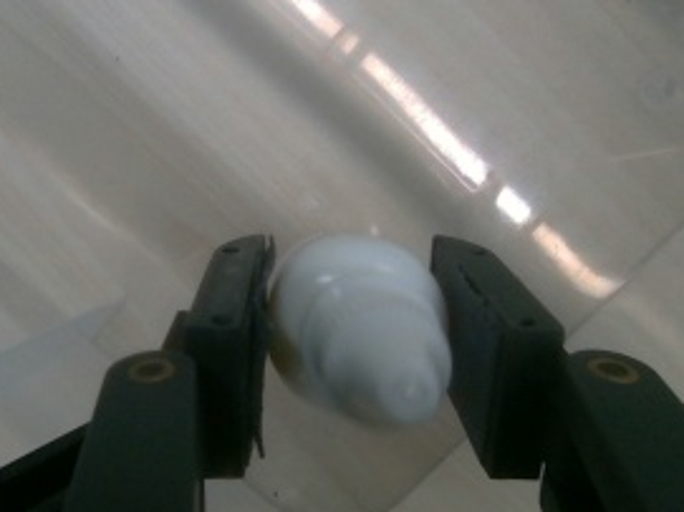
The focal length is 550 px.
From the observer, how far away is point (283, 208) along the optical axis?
0.143m

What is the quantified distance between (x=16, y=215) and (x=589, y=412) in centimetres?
14.1

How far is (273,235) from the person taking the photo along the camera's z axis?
14.4 centimetres

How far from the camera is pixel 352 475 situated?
15.4cm

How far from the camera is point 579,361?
0.074 meters

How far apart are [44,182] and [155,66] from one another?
4.3 cm

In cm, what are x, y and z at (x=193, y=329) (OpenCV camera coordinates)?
(-2.0, 1.0, 7.2)

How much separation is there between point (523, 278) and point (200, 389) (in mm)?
101

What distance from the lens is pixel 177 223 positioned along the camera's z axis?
142 millimetres

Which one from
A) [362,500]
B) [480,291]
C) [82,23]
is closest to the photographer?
[480,291]

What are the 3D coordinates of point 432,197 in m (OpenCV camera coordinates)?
(0.023, -0.015, 0.144)

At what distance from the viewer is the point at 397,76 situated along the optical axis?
0.139m

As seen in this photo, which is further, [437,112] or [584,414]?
[437,112]

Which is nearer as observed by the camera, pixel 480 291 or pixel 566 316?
pixel 480 291

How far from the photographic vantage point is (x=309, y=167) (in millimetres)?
142

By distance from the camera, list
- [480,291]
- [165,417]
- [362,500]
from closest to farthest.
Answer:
[165,417] < [480,291] < [362,500]

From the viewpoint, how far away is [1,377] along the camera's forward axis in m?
0.146

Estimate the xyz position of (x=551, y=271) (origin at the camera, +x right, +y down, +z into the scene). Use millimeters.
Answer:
(54, 4, 148)

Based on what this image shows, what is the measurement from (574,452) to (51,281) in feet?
0.431

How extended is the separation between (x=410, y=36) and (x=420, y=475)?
0.117m

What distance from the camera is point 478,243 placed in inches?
5.76

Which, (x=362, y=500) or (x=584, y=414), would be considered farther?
(x=362, y=500)

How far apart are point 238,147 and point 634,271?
0.353ft
